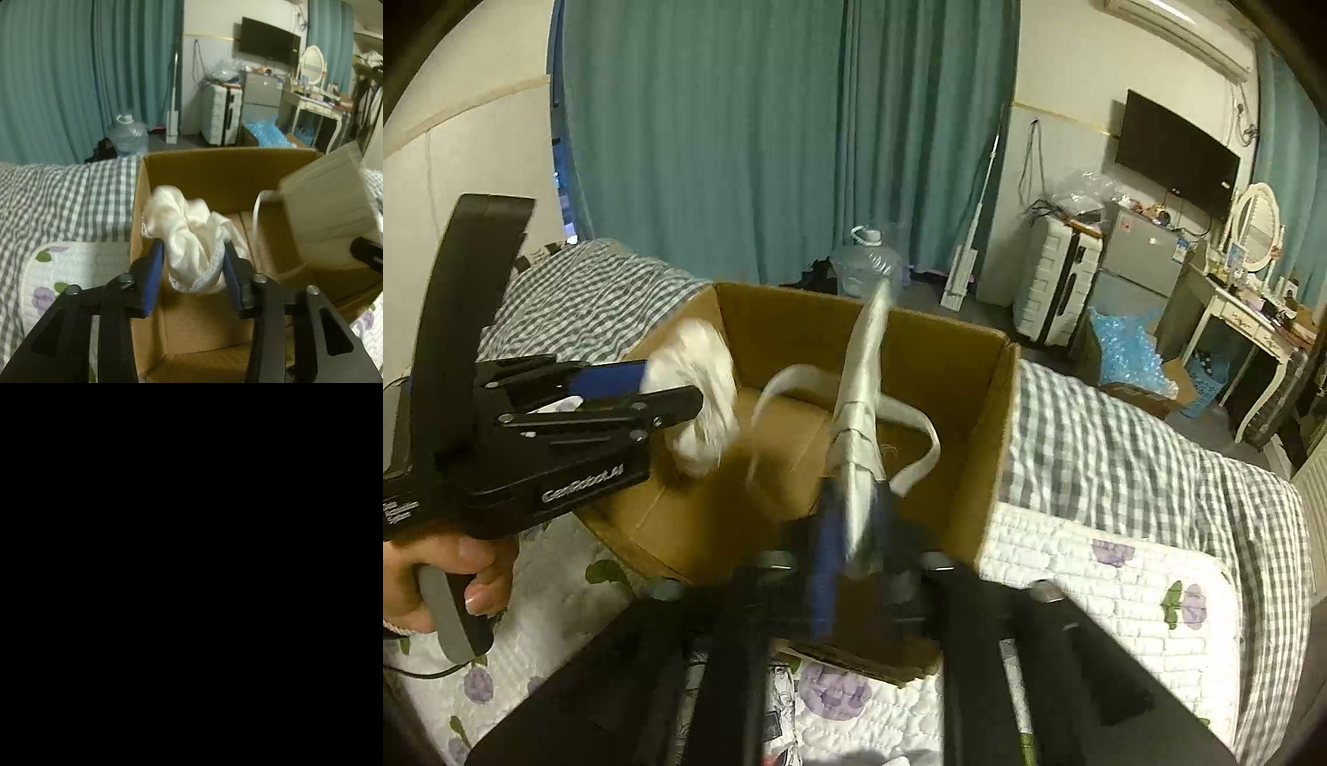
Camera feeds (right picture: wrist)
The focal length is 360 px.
From where this photo was taken, how far away is the pleated face mask at (862,401)?
[A] 138 millimeters
[B] 66 millimeters
[C] 287 millimeters
A

Tell me the distance from the viewpoint to the spot at pixel (907,232).
[A] 1960 millimeters
[B] 479 millimeters
[C] 237 millimeters
[D] 969 millimeters
A

Measure the straight-line distance from the spot at pixel (912,502) to the pleated face mask at (862,401).
[A] 138 millimeters
[B] 247 millimeters
[C] 77 millimeters
[D] 442 millimeters
A

